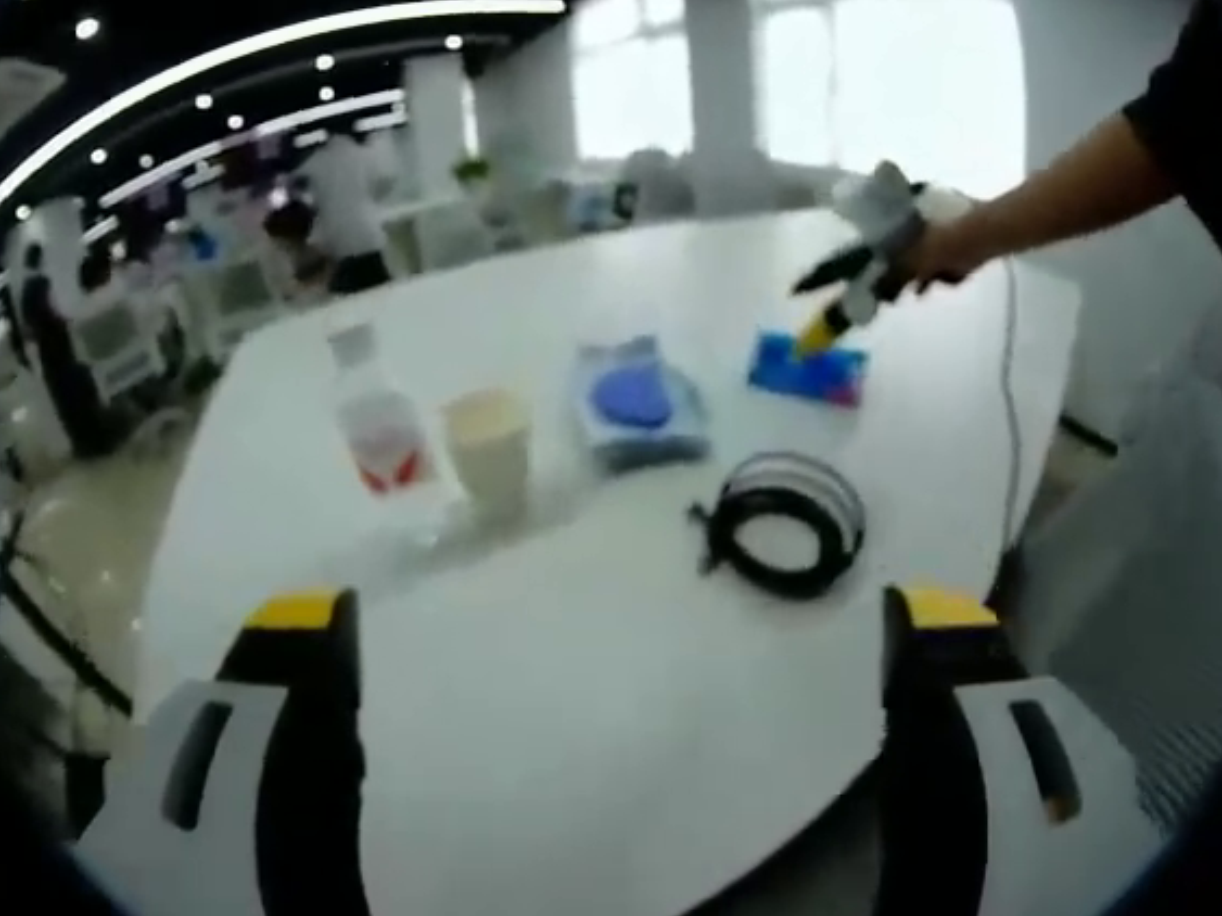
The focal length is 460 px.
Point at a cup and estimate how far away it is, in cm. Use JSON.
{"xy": [482, 422], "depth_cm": 32.6}
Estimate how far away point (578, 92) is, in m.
3.878
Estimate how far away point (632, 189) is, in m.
2.524
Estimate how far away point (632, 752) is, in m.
0.190
